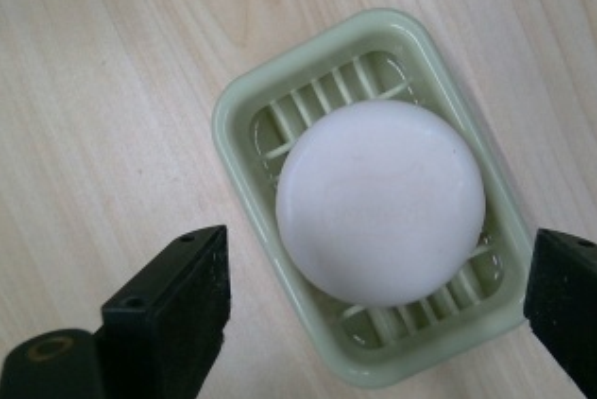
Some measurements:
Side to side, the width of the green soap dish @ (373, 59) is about 8.4 cm.
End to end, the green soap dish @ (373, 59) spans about 12.0 cm.
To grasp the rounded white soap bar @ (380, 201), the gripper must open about 6.2 cm.
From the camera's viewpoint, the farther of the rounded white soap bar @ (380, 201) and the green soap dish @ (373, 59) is the green soap dish.
